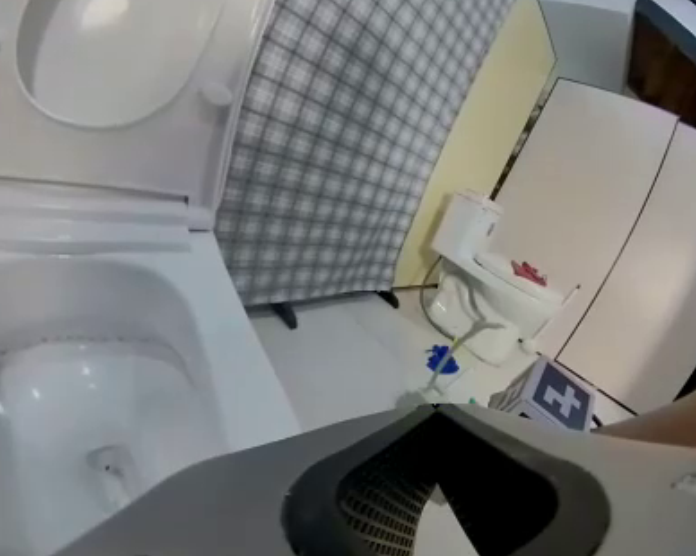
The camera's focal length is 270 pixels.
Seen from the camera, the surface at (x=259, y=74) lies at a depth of 53.9 cm.
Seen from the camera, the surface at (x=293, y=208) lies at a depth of 80.2 cm.
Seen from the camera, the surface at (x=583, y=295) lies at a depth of 119.7 cm.
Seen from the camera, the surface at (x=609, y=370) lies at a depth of 107.1 cm.
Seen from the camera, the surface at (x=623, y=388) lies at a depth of 100.0 cm.
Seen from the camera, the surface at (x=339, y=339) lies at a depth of 97.6 cm.
